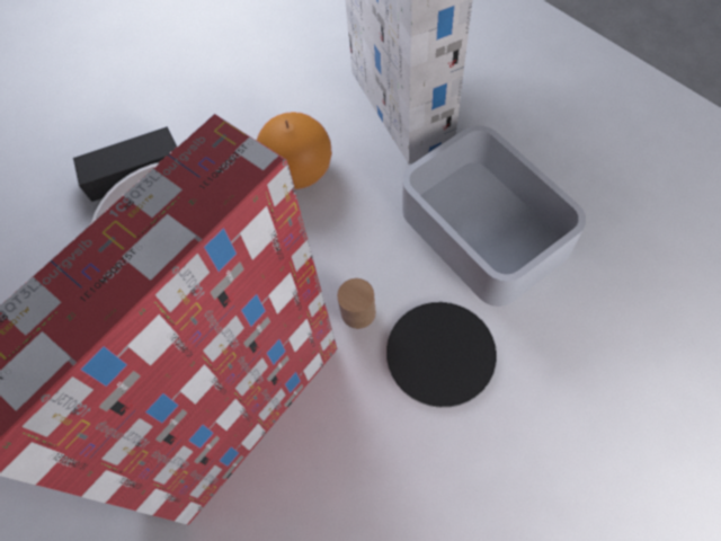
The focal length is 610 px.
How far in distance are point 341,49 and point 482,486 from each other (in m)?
0.537

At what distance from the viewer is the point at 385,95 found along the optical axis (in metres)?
0.651

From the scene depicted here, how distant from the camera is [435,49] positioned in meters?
0.543

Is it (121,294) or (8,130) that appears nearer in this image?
(121,294)

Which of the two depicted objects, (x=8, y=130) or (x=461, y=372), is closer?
(x=461, y=372)

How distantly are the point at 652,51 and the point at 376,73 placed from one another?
151.9 centimetres

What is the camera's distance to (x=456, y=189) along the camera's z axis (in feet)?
2.150

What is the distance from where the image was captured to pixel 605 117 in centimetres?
69.1

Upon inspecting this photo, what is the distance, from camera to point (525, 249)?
24.32 inches

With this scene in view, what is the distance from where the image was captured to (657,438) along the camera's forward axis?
0.530 meters

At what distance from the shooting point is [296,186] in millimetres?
639

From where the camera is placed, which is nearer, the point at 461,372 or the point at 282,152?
the point at 461,372

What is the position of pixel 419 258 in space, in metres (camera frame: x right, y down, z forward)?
(0.060, -0.012, 0.624)

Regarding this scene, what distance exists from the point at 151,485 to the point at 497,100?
0.546 metres

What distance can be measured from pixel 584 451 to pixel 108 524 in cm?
41.5

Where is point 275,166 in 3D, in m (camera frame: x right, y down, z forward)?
(-0.044, -0.054, 0.318)

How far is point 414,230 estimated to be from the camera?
63.9cm

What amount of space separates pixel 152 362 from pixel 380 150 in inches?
16.87

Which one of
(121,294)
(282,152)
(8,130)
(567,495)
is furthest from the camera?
(8,130)

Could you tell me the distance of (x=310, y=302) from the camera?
0.460 m

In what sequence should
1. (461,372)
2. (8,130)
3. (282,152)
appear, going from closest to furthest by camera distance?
(461,372) < (282,152) < (8,130)

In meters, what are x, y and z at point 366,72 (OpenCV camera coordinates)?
(0.007, -0.222, 0.684)

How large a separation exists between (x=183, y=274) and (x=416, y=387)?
0.310 m
